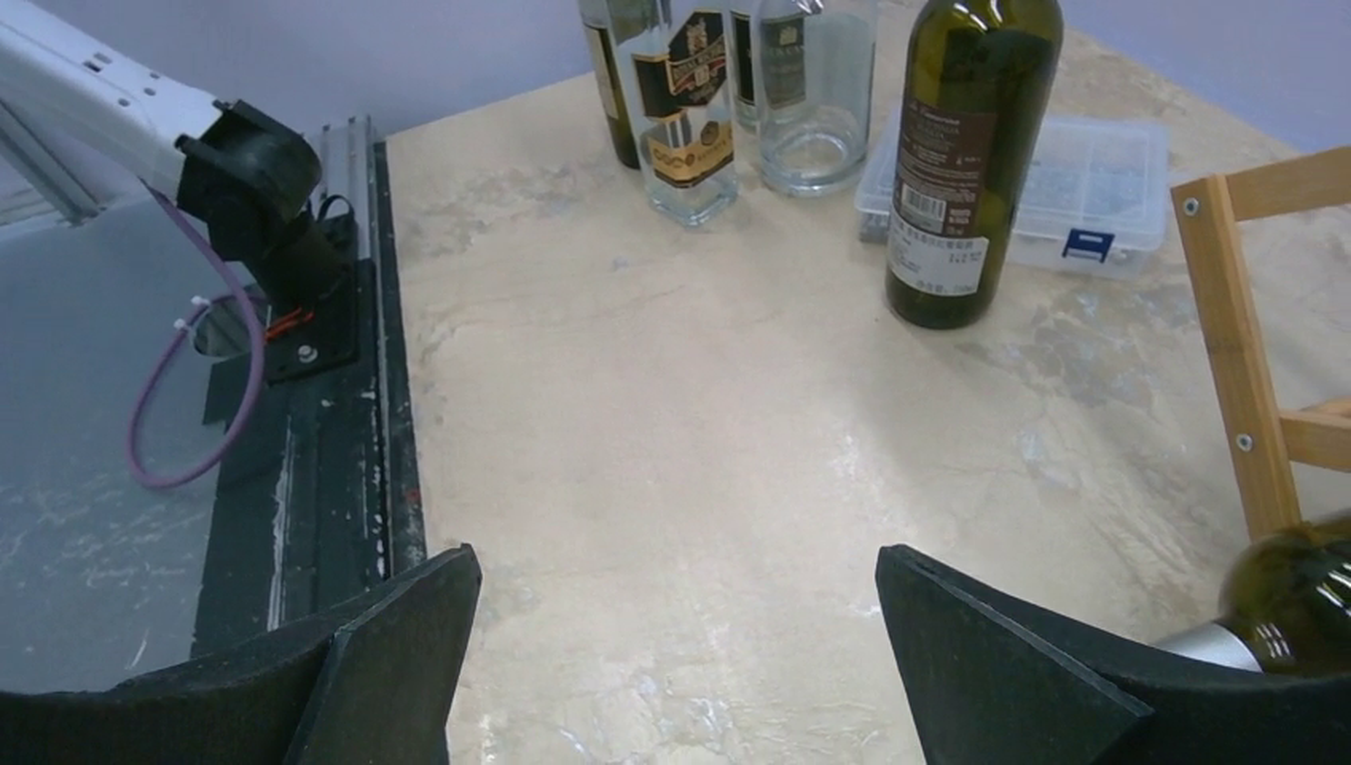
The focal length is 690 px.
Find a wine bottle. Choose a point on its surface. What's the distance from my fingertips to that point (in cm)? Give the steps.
Where the fingertips would meet: pixel (676, 561), depth ≈ 14.6 cm
Wine bottle: pixel (982, 59), depth ≈ 33.1 cm
Forward = object depth − fingertip depth = 33.1 − 14.6 = 18.5 cm
Right of the fingertips ≈ 14.5 cm
Down from the fingertips ≈ -19.6 cm
Total distance = √(forward² + right² + down²) = √(18.5² + 14.5² + (-19.6)²) = 30.6 cm
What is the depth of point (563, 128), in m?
0.715
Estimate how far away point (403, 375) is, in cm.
51.9
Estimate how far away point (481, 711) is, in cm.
35.4
